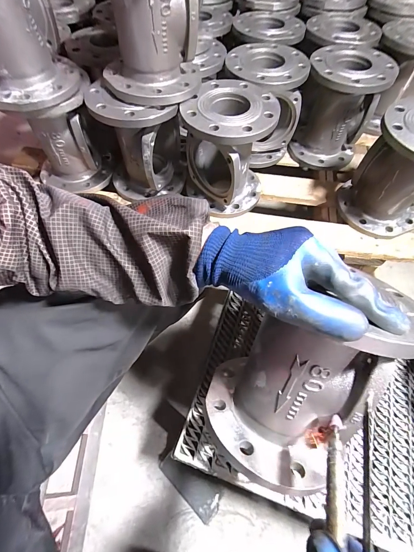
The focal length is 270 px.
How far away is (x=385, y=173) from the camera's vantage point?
0.567m

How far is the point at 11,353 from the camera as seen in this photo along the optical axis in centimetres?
27.9

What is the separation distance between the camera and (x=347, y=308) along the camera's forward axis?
7.68 inches

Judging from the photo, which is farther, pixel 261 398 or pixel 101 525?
pixel 101 525

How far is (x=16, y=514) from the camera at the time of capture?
27.4 centimetres

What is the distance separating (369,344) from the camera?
204 millimetres

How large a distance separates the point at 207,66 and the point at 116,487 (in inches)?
36.61

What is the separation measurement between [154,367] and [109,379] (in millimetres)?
303

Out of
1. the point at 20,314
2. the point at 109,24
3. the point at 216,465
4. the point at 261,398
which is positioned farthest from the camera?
the point at 109,24

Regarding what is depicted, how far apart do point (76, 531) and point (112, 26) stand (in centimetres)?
113.3

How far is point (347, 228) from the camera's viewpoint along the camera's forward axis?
639 mm

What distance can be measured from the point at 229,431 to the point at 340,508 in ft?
0.443

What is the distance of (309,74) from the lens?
1.959 ft

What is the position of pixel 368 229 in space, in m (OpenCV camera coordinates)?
(0.381, -0.109, 0.628)

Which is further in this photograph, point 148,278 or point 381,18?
point 381,18

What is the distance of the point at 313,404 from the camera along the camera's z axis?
294mm

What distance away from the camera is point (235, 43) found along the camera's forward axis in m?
0.677

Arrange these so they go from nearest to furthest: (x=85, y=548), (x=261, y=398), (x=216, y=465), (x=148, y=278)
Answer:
(x=148, y=278), (x=261, y=398), (x=216, y=465), (x=85, y=548)

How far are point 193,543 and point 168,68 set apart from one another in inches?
35.64

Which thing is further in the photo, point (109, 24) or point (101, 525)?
point (109, 24)

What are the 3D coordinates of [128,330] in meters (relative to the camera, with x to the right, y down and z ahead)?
(-0.097, 0.068, 0.332)

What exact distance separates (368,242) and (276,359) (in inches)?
18.92

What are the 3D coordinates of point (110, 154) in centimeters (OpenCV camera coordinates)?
(-27.5, -34.8, 76.0)
